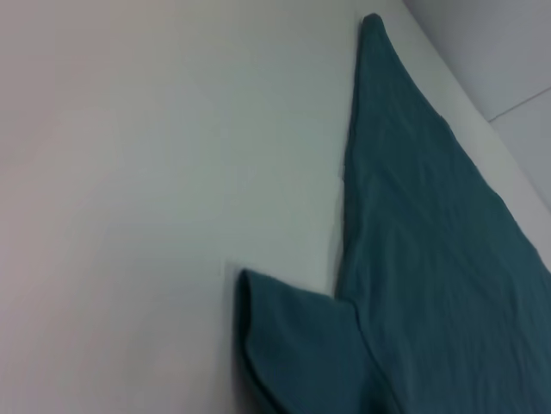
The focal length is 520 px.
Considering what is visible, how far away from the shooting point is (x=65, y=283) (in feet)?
0.55

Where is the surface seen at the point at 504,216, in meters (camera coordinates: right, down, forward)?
(0.304, 0.007, 0.685)

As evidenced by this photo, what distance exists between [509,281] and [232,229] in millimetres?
432

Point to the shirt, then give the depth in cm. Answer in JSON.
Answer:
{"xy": [430, 260], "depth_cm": 42.1}

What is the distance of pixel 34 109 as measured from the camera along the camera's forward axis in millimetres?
186

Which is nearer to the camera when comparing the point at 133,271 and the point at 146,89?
the point at 133,271

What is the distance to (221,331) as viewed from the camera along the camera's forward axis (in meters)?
0.21

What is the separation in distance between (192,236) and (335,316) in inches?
3.78

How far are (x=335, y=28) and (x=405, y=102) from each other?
0.11 metres

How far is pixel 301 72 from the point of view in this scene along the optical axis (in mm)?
392

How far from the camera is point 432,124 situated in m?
0.61

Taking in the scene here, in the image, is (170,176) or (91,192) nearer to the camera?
(91,192)

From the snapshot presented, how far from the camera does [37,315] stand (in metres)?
0.15

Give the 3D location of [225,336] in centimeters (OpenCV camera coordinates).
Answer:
(-1.7, 5.1, 21.1)

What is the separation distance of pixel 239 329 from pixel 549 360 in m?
0.47

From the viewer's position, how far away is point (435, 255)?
43.4 centimetres

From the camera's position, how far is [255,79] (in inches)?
12.93

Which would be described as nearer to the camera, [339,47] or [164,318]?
[164,318]
